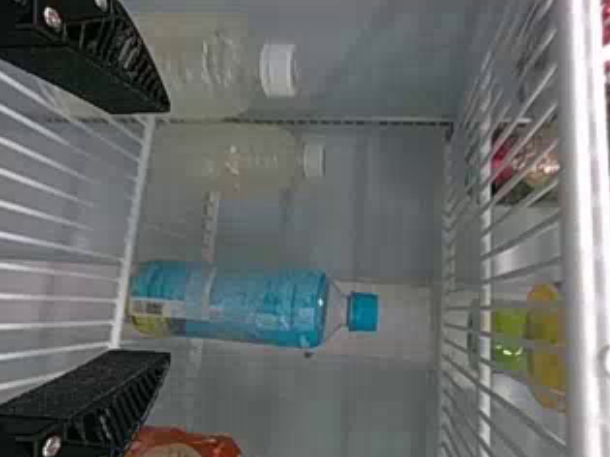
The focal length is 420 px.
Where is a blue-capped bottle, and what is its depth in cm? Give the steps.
Pixel: (285, 306)
Edge pixels: (131, 297), (376, 313)
Apparent size = sqrt((376 - 131)**2 + (313 - 297)**2) = 246 px
Actual size ~ 19.5 cm
Distance = focal length * actual size / apparent size = 420 * 19.5 / 246 = 33.3 cm
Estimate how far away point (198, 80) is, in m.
0.237
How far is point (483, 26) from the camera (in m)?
0.321
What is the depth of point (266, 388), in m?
0.488
